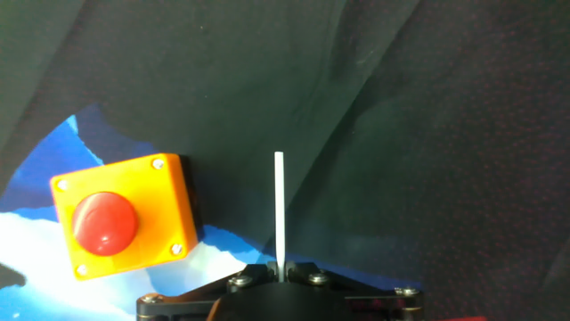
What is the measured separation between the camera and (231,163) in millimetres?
328

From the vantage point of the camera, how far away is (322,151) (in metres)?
0.328

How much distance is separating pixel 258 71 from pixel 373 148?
11.3 centimetres

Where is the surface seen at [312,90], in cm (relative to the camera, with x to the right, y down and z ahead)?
(2.0, -5.4, 32.7)

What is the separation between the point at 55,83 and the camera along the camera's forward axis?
0.326m

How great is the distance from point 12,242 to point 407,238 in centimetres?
32.1

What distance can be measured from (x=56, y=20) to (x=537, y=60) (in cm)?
39.0

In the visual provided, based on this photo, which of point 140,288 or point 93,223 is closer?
point 93,223

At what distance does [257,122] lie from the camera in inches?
12.90

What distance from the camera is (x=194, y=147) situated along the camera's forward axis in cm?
32.8

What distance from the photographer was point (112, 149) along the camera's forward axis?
1.074 ft

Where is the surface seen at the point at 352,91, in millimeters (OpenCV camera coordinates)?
(53, -53, 328)

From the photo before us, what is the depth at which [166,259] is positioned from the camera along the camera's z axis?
26.6 cm

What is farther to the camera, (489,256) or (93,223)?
(489,256)

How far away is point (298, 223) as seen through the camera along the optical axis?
12.96 inches

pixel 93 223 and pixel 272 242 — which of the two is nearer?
pixel 93 223

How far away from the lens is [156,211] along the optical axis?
26.4cm

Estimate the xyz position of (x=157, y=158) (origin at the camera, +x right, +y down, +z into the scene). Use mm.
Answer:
(-86, 1, 266)

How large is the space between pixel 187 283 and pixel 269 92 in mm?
170

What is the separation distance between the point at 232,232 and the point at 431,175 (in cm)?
16.9

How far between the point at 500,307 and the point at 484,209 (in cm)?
8.1
